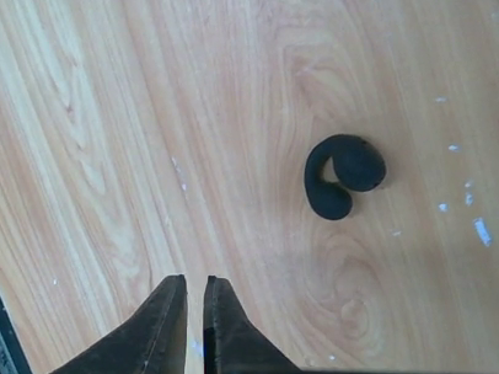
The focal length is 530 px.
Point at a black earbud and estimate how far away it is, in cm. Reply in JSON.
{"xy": [359, 166], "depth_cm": 15.8}
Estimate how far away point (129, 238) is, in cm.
21.3
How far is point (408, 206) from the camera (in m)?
0.164
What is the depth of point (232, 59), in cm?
17.4
